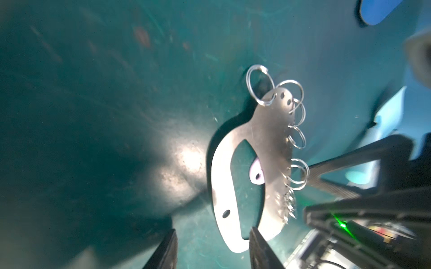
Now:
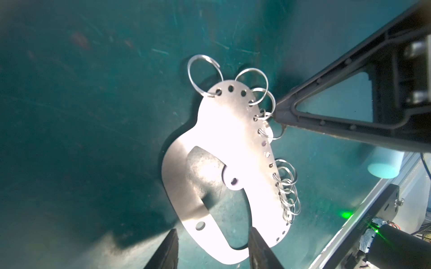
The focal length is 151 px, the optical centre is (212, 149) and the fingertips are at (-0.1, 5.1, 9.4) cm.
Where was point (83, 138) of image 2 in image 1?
[131, 139]
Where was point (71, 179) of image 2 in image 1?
[115, 181]
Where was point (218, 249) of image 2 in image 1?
[232, 238]
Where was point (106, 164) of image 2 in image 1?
[149, 165]
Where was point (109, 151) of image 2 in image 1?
[153, 152]
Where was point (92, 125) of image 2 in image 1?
[142, 126]
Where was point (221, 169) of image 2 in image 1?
[249, 164]
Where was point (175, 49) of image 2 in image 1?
[224, 57]
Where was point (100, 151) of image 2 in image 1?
[145, 152]
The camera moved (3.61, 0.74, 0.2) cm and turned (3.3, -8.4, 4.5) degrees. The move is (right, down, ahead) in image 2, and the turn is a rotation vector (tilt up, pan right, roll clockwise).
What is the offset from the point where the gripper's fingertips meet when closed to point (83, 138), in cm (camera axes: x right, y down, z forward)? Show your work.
Same point in image 1: (131, 139)
Lens distortion: small
Without the rotation = (131, 139) rotated by (-3.3, 8.4, -4.5) degrees = (157, 153)
Parallax in x = 157 − 83 = 74 px
Pixels from centre = 157 − 212 = -55 px
Depth = (focal length × move right − pixels from centre × move ahead) ÷ parallax = (151 × 3.61 − (-55) × 0.2) ÷ 74 = (545.11 − (-11)) ÷ 74 = 556.11 ÷ 74 = 7.5 cm
Right of the camera = (x − centre x) × depth ÷ focal length = (83 − 212) × 7.5 ÷ 151 = -6.4 cm
Down from the camera = (y − centre y) × depth ÷ focal length = (138 − 149) × 7.5 ÷ 151 = -0.5 cm
Offset = (right, down, depth) − fingertips = (-6.4, -0.5, 7.5) − (-0.1, 5.1, 9.4) = (-6.3, -5.6, -1.9) cm
Would the fingertips close on that exact spot? no
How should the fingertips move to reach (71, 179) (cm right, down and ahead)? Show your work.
Same point in image 1: (115, 181)
Lens distortion: small
Without the rotation = (115, 181) rotated by (-3.3, 8.4, -4.5) degrees = (145, 194)
Parallax in x = 145 − 71 = 74 px
Pixels from centre = 145 − 212 = -67 px
Depth = (focal length × move right − pixels from centre × move ahead) ÷ parallax = (151 × 3.61 − (-67) × 0.2) ÷ 74 = (545.11 − (-13.4)) ÷ 74 = 558.51 ÷ 74 = 7.5 cm
Right of the camera = (x − centre x) × depth ÷ focal length = (71 − 212) × 7.5 ÷ 151 = -7.0 cm
Down from the camera = (y − centre y) × depth ÷ focal length = (179 − 149) × 7.5 ÷ 151 = 1.5 cm
Offset = (right, down, depth) − fingertips = (-7.0, 1.5, 7.5) − (-0.1, 5.1, 9.4) = (-6.9, -3.6, -1.9) cm
Would the fingertips close on that exact spot? no
